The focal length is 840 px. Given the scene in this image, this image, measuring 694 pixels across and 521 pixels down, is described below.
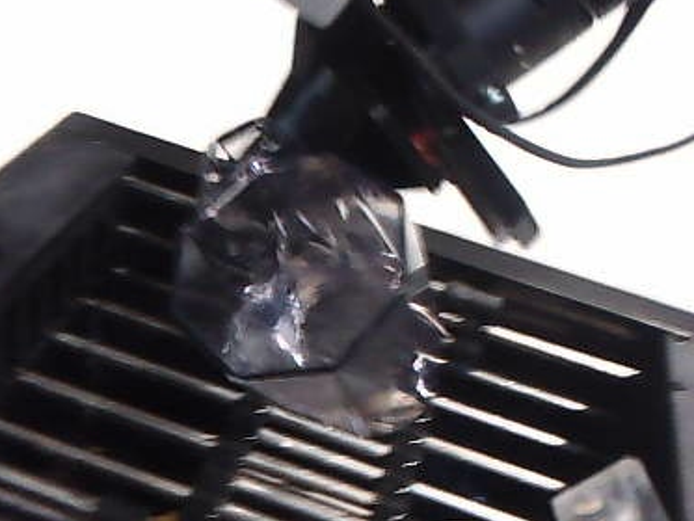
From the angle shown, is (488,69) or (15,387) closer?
(488,69)

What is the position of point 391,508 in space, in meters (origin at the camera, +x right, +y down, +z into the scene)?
(0.021, 0.117, 0.399)

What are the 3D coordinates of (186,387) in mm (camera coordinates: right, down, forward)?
(-82, 65, 432)

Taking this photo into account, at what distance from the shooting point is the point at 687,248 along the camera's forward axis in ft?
1.723

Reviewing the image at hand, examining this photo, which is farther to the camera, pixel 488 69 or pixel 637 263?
pixel 637 263

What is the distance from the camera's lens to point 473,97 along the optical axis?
11.40 inches

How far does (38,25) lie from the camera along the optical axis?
57.2cm

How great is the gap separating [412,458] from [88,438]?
15.8 cm

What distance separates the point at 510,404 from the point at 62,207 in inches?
10.08

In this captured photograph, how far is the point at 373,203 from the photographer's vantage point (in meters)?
0.282

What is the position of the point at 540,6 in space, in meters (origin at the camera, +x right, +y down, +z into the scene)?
(0.067, -0.088, 0.292)

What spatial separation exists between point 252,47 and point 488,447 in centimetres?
33.8

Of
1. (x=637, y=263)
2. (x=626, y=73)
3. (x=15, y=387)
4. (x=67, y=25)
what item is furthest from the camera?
(x=626, y=73)

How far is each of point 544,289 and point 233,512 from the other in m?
0.196

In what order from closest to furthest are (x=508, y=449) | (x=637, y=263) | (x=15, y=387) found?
(x=15, y=387)
(x=508, y=449)
(x=637, y=263)

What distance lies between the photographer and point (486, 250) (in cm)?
46.5

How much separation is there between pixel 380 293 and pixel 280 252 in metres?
0.037

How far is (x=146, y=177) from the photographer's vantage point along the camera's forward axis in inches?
18.27

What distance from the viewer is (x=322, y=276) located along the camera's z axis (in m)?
0.281

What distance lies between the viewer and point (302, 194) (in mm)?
286

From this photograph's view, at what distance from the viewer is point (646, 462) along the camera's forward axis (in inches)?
15.52

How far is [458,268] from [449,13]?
191 millimetres

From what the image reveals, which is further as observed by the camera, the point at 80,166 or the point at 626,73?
the point at 626,73
